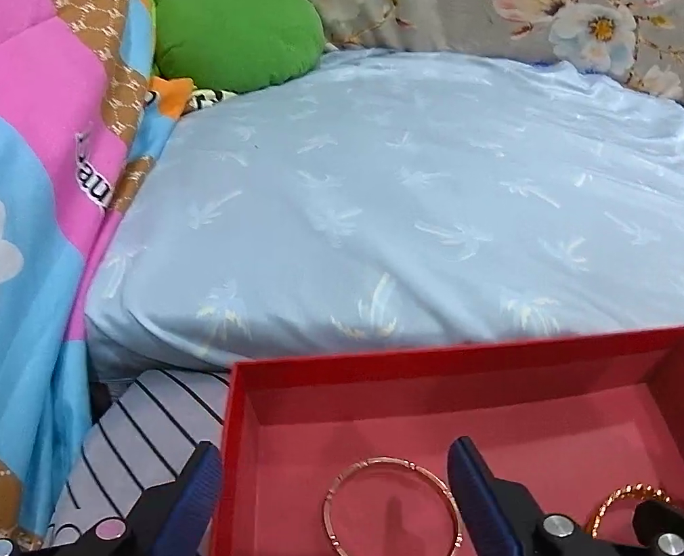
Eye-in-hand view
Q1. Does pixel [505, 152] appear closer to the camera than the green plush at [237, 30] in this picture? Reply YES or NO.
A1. YES.

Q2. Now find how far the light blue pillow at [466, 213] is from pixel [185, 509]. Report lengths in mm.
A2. From pixel [185, 509] to the light blue pillow at [466, 213] it is 260 mm.

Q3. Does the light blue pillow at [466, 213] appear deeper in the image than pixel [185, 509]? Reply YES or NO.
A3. YES.

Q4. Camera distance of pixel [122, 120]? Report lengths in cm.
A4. In this image, the depth of pixel [122, 120] is roughly 32.6 cm.

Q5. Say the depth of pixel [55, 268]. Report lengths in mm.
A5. Pixel [55, 268] has a depth from the camera of 213 mm.

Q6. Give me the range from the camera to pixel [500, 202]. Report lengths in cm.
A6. Seen from the camera, pixel [500, 202] lies at a depth of 30.1 cm.

